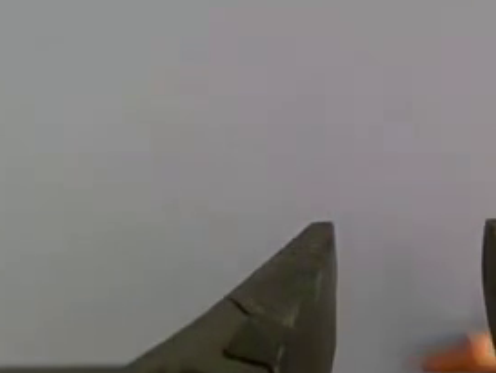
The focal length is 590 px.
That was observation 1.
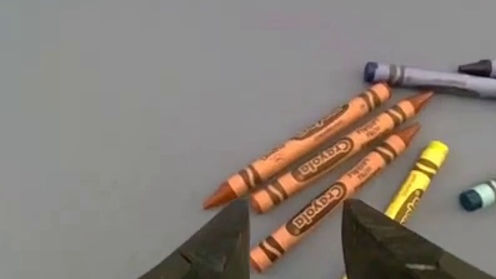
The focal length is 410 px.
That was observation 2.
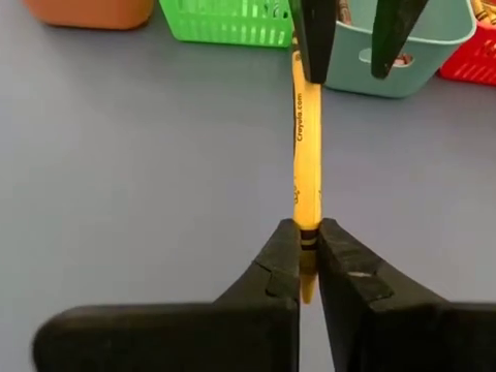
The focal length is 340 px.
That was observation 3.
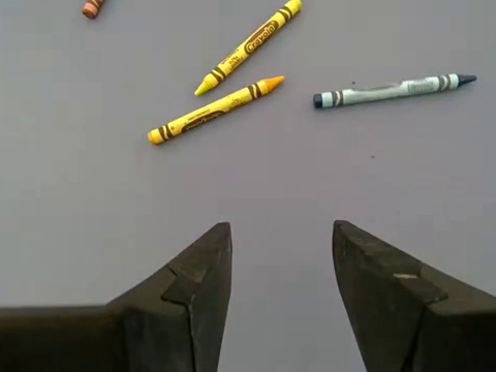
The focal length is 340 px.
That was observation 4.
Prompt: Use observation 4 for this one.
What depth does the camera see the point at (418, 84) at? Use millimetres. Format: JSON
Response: {"result_mm": 194}

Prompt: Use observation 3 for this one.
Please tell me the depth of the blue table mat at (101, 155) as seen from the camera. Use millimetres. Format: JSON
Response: {"result_mm": 209}

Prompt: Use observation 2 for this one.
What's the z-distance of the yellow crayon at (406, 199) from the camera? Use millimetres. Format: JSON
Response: {"result_mm": 159}

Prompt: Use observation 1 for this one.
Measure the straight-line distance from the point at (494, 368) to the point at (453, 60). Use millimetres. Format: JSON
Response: {"result_mm": 75}

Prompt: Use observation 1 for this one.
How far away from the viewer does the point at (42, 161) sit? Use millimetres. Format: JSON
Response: {"result_mm": 144}

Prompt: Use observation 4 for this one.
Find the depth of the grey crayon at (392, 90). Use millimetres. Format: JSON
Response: {"result_mm": 197}

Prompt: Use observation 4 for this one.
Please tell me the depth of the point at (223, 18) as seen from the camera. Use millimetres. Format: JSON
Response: {"result_mm": 230}

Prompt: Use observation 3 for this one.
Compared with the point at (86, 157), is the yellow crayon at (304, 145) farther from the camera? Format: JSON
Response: {"result": false}

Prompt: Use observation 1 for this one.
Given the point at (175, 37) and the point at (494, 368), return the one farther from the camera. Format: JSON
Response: {"result": "point at (175, 37)"}

